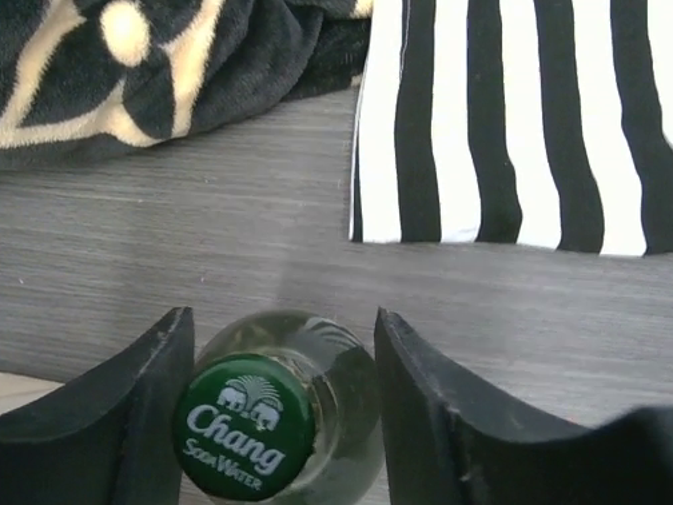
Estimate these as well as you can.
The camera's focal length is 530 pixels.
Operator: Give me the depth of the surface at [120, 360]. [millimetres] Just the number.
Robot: 101
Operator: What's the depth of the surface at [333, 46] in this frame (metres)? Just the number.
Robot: 0.287
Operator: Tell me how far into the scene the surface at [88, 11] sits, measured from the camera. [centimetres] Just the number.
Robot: 19.3
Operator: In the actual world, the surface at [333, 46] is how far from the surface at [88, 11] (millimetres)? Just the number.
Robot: 133
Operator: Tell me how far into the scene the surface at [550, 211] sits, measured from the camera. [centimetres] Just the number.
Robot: 25.7
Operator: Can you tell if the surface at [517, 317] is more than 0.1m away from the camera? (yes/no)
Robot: yes
